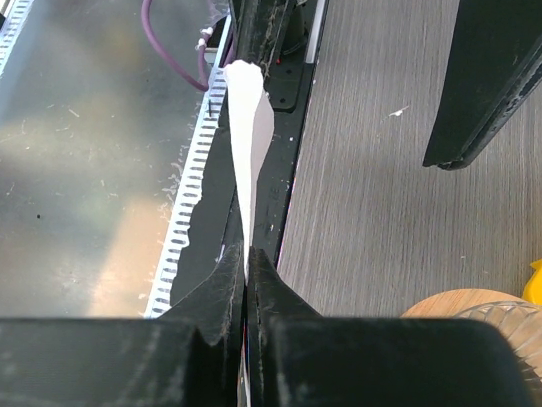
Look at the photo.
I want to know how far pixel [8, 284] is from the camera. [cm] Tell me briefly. Approximately 45.0 cm.
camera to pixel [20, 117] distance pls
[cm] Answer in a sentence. The depth is 53.0 cm.
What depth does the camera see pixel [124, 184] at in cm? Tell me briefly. Maybe 46.5 cm.
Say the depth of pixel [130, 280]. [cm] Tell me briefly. Roughly 42.5 cm.
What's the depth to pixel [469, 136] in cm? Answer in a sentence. I'd estimate 13.7 cm.
